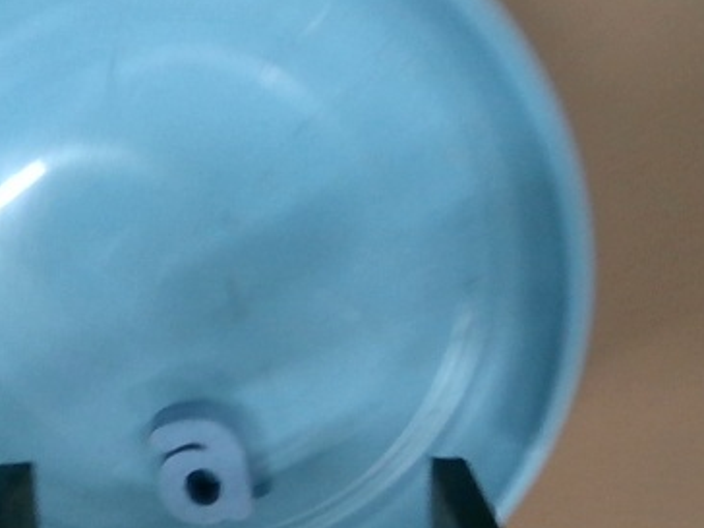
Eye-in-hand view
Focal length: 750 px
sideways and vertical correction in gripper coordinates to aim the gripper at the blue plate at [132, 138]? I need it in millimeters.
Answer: left: 25, up: 74
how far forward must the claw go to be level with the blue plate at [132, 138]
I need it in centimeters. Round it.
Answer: 3
